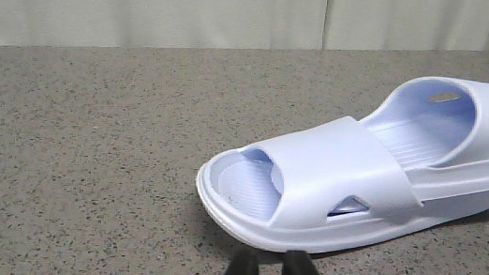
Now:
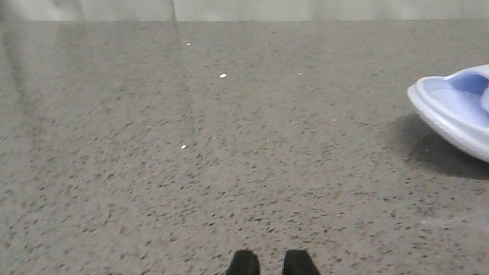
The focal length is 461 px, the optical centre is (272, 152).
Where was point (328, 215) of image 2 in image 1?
out of view
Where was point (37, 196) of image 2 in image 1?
out of view
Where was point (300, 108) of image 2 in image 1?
[89, 180]
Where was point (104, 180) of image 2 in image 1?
out of view
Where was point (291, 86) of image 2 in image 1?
[83, 147]
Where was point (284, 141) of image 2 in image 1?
[63, 233]
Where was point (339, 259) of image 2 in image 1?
out of view
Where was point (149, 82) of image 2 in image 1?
out of view
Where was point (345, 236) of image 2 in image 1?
out of view
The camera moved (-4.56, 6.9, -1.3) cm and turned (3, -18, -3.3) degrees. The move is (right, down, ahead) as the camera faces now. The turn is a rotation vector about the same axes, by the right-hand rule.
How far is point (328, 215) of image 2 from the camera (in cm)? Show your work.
Same point in image 1: out of view, so can't triangulate
Estimated depth ≈ 25.2 cm
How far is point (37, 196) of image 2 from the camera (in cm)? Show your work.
Same point in image 1: out of view, so can't triangulate
Estimated depth ≈ 27.1 cm
